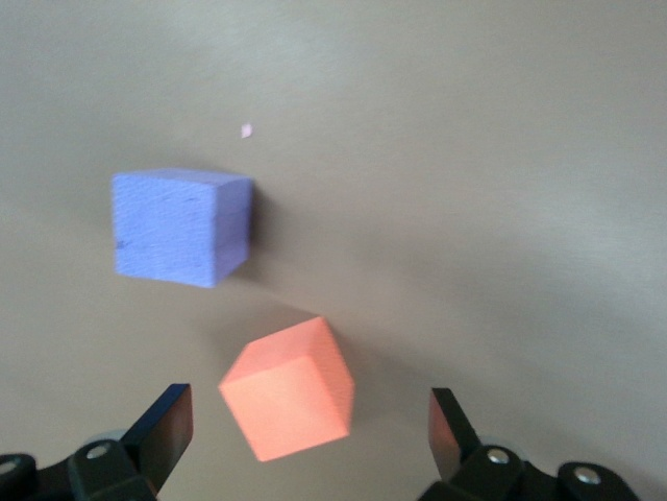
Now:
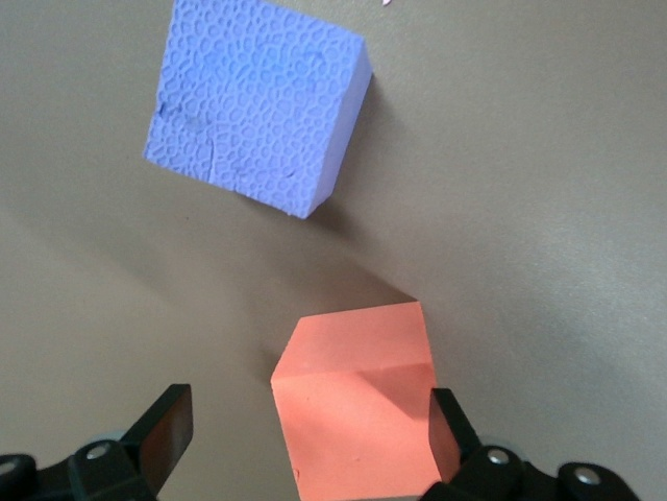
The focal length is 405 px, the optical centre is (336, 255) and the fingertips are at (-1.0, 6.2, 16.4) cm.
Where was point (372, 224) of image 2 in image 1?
[280, 272]
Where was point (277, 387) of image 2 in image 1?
[228, 389]
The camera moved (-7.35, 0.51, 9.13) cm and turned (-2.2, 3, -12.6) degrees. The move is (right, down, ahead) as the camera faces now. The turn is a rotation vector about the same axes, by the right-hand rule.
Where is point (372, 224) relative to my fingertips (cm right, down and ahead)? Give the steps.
In image 1: (280, 272)
Lens distortion: small
With the camera's turn undone = (280, 272) rotated by (2.2, -3, 12.6) degrees = (258, 242)
Shift in x = 258 - 372 = -114 px
Pixels from centre = 258 - 336 = -78 px
Depth = (focal length * move right - pixels from centre * move ahead) / shift = (405 * (-7.35) - (-78) * 9.13) / (-114) = (-2976.75 - (-712.14)) / (-114) = -2264.61 / (-114) = 19.9 cm
Right of the camera = (x - centre x) * depth / focal length = (372 - 336) * 19.9 / 405 = 1.8 cm
Down from the camera = (y - centre y) * depth / focal length = (224 - 255) * 19.9 / 405 = -1.5 cm
Offset = (right, down, depth) - fingertips = (1.8, -1.5, 19.9) - (-1.0, 6.2, 16.4) = (2.8, -7.7, 3.5) cm
Is that point where the fingertips would close? no
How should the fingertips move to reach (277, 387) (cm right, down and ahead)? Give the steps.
In image 1: (228, 389)
Lens distortion: small
With the camera's turn undone = (228, 389) rotated by (2.2, -3, 12.6) degrees = (181, 345)
Shift in x = 181 - 277 = -96 px
Pixels from centre = 181 - 336 = -155 px
Depth = (focal length * move right - pixels from centre * move ahead) / shift = (405 * (-7.35) - (-155) * 9.13) / (-96) = (-2976.75 - (-1415.15)) / (-96) = -1561.6 / (-96) = 16.3 cm
Right of the camera = (x - centre x) * depth / focal length = (277 - 336) * 16.3 / 405 = -2.4 cm
Down from the camera = (y - centre y) * depth / focal length = (387 - 255) * 16.3 / 405 = 5.3 cm
Offset = (right, down, depth) - fingertips = (-2.4, 5.3, 16.3) - (-1.0, 6.2, 16.4) = (-1.4, -0.9, -0.1) cm
Is that point where the fingertips would close? yes
